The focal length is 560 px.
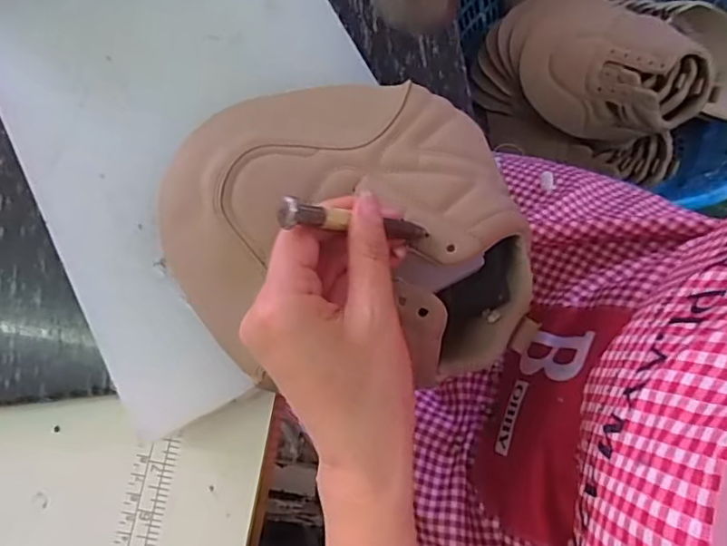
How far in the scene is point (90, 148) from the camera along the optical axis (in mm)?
311

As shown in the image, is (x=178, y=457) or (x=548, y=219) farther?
(x=548, y=219)

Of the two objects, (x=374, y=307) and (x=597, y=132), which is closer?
(x=374, y=307)

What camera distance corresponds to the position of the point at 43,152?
309mm

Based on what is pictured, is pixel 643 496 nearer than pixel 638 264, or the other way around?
pixel 643 496

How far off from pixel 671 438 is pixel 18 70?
36.7cm

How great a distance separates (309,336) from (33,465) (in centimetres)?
20.0

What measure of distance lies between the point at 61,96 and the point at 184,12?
84mm

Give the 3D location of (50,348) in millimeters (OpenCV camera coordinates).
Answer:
(-169, 41, 305)

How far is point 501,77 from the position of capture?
818 millimetres

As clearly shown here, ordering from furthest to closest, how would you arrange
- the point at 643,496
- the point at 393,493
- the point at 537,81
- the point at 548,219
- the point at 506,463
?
the point at 537,81 > the point at 548,219 > the point at 506,463 > the point at 393,493 > the point at 643,496

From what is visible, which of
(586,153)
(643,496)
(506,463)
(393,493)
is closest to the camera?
(643,496)

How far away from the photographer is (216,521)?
30.3 centimetres

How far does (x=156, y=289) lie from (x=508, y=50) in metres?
0.669

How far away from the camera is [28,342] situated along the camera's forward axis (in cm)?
30.6

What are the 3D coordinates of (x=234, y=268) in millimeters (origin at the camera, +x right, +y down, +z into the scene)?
(-64, -2, 281)

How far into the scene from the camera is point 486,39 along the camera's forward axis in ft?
2.764

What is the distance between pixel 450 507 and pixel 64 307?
0.311 m

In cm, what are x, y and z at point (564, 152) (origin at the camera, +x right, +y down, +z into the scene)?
(30.2, -18.1, 84.9)

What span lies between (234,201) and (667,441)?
0.213 meters

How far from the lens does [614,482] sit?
0.706 ft

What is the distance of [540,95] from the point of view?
75.5 centimetres

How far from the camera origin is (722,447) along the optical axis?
0.165m
